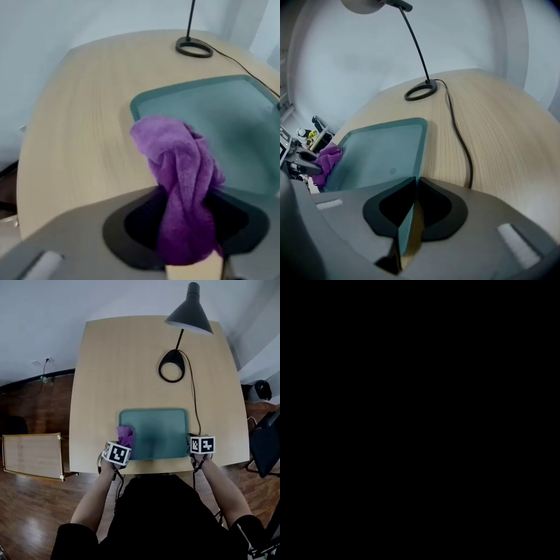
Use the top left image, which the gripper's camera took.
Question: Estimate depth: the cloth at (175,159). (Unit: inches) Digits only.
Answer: 4.0

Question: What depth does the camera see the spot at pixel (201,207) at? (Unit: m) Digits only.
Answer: 0.082

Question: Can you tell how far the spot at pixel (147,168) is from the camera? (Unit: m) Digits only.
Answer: 0.138

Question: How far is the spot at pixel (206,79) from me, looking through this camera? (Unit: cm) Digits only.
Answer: 20.0

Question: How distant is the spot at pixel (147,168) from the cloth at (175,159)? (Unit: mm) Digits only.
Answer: 47

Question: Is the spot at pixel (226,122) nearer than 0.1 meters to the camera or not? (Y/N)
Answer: N

